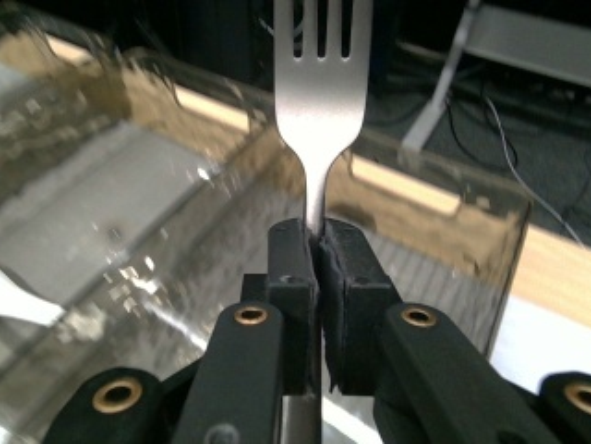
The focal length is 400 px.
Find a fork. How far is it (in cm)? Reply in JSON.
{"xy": [318, 82], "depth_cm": 9.8}
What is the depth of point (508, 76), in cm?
165.4
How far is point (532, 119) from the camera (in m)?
1.51
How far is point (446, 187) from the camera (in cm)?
27.6
